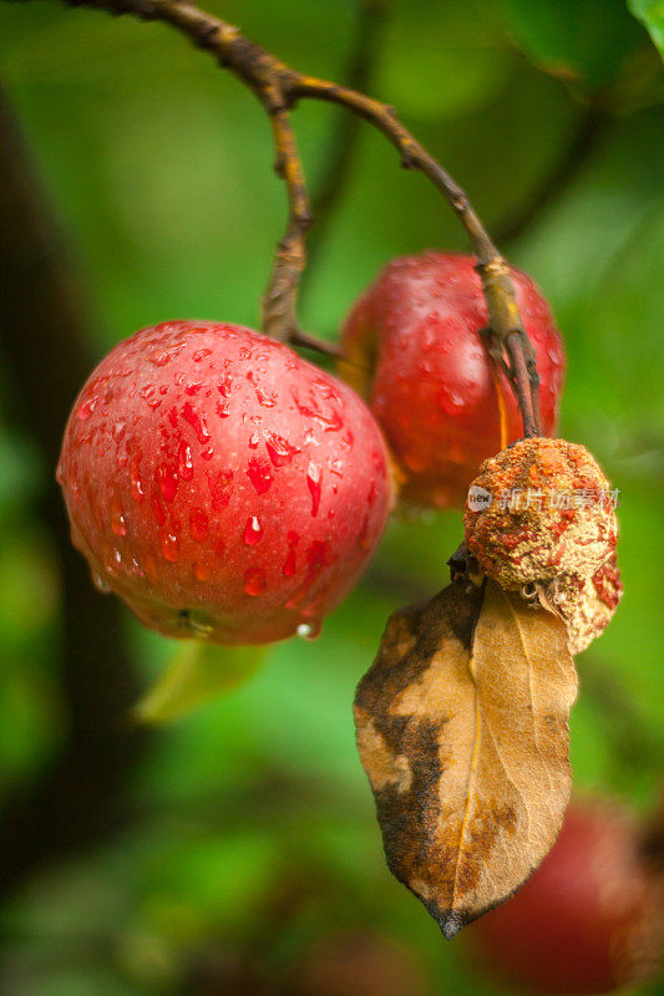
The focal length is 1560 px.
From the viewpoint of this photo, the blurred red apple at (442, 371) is 33.1 cm away.
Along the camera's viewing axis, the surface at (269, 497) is 30.5 cm out.
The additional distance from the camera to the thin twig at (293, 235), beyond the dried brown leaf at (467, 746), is 5.1 cm.
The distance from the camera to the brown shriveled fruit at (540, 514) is 28.3 cm.
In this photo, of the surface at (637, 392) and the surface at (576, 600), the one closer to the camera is the surface at (576, 600).
